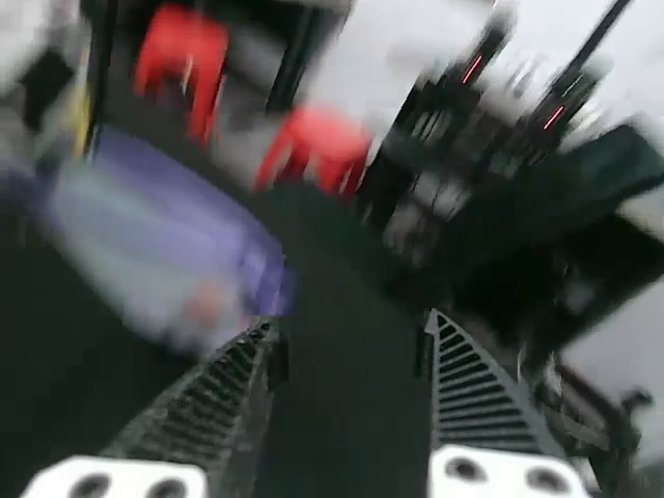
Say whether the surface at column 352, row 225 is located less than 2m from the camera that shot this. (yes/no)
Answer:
yes
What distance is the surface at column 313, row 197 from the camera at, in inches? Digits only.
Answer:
47.9
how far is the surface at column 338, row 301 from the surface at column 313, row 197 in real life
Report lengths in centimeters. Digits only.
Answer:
77.3
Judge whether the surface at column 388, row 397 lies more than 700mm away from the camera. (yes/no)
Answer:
no
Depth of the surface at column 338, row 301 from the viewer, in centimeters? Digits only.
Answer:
46.6
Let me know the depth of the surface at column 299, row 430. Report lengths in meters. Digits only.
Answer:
0.353
